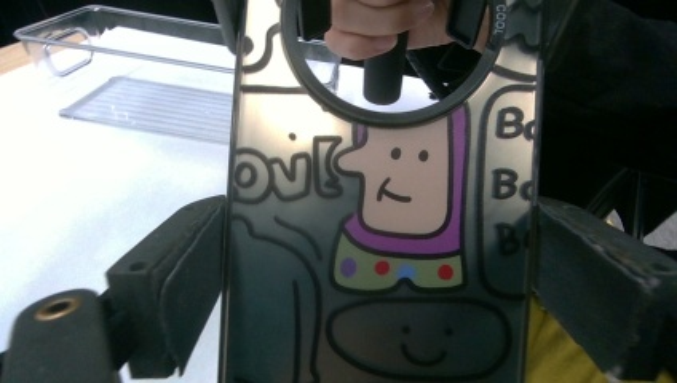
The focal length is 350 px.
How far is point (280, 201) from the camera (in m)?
0.078
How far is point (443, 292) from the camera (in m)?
0.078
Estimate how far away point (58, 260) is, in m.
0.210
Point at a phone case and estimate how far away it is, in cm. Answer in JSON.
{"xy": [377, 281], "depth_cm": 7.8}
